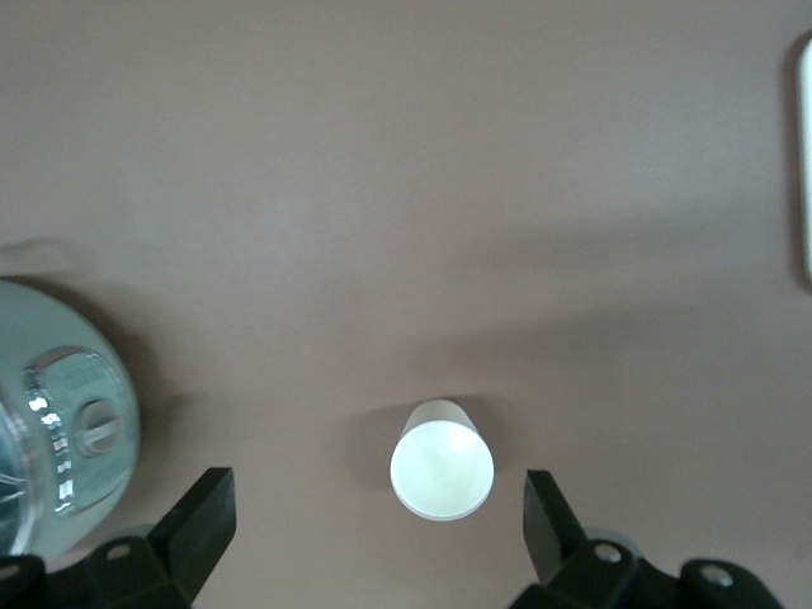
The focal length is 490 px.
Q: Compute the distance along the gripper's forward axis from the finger tips to the white cup at (440, 470). (Unit: cm)
A: 19 centimetres.
Q: The white cup at (440, 470), relative to the gripper: left side or right side?
A: Right.
